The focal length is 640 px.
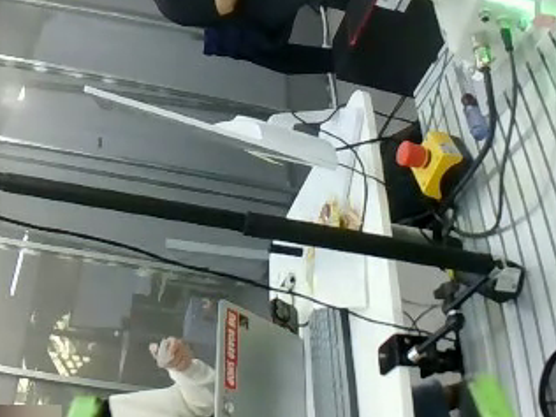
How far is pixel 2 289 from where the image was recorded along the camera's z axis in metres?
2.541

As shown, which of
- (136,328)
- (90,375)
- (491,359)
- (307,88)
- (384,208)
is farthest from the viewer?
(307,88)

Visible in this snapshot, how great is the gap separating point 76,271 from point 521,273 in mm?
2343

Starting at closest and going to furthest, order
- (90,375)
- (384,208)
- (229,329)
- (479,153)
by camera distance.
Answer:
(479,153), (384,208), (229,329), (90,375)

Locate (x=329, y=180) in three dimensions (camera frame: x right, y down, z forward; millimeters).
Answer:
(97, -53, 1179)

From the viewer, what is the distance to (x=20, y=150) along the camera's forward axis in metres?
3.162

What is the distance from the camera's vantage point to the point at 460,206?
3.014ft

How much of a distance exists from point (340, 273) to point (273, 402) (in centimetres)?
25.7

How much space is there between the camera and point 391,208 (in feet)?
3.287

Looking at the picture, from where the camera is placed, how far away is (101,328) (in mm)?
2623

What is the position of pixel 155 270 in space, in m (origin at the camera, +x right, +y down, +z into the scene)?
(-0.572, 0.288, 2.906)

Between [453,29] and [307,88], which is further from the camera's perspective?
[307,88]

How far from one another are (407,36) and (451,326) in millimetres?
1633

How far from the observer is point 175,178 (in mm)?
3471

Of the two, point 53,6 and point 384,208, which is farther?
point 53,6

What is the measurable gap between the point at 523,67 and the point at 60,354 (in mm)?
2231

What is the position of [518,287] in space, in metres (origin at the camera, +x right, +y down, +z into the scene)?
(0.301, 0.097, 0.746)

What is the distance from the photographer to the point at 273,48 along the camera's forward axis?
293.8 cm

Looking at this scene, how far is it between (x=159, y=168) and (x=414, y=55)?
173.0cm

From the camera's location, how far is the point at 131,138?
3527 mm

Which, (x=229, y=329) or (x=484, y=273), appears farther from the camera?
(x=229, y=329)

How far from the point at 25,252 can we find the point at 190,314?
31.67 inches

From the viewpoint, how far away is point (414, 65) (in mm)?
2283
